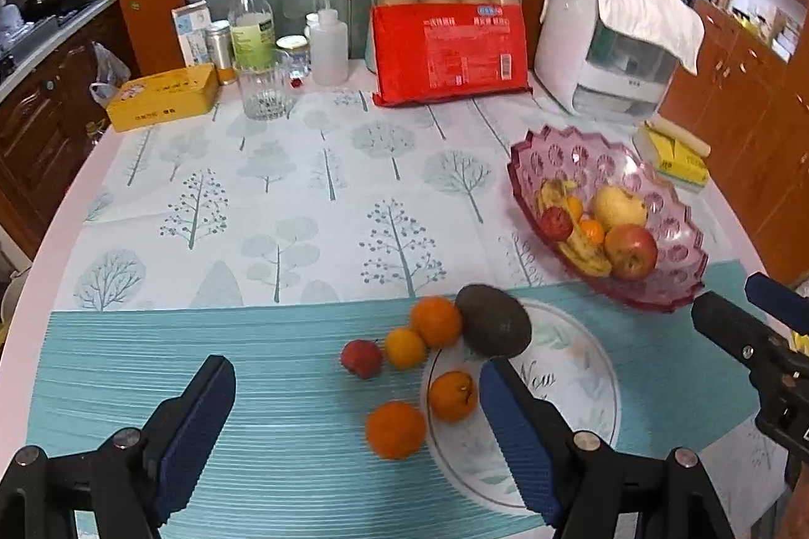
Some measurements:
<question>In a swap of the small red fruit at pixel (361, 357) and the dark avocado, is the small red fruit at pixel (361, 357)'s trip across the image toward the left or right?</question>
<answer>right</answer>
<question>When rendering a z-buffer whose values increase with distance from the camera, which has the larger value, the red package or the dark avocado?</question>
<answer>the red package</answer>
